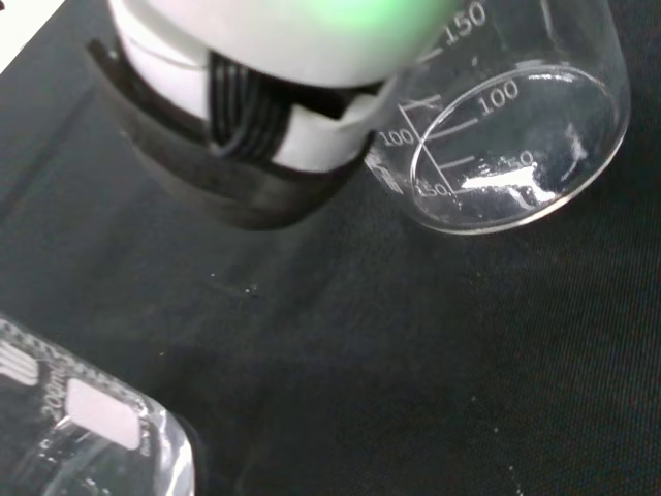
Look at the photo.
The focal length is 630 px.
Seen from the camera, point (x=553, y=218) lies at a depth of 0.15 m.
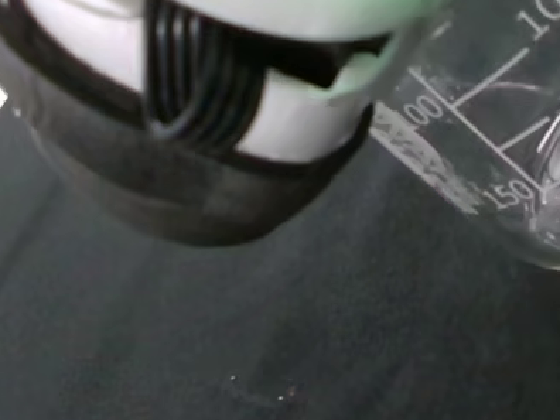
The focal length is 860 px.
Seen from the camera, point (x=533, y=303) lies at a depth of 0.14 m.
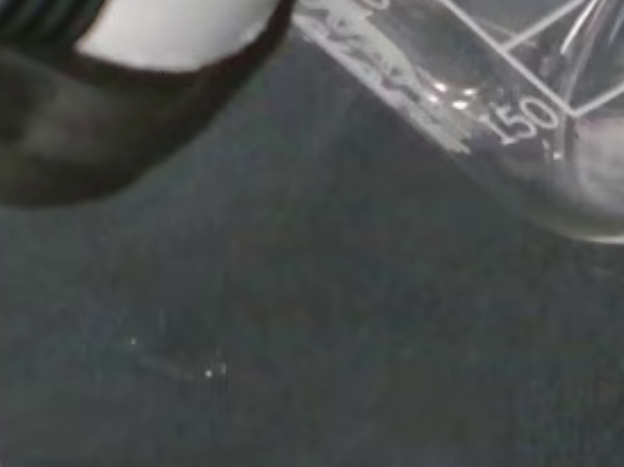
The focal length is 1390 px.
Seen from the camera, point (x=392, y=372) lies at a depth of 0.24 m.
